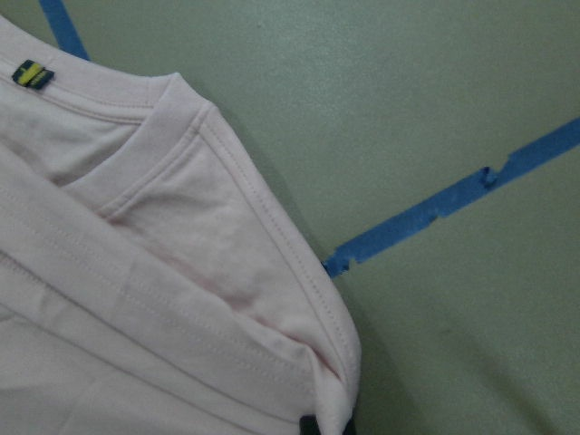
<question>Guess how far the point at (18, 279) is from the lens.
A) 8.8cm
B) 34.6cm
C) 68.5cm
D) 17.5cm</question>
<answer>D)</answer>
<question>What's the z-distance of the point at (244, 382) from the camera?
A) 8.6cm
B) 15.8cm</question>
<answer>B)</answer>
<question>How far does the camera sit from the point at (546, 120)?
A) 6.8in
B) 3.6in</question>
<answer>A)</answer>
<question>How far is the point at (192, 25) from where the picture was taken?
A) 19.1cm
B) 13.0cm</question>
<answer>A)</answer>
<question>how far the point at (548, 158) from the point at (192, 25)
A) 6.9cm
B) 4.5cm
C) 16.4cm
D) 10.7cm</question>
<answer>C)</answer>
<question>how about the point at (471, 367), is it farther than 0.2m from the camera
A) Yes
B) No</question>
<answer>B)</answer>
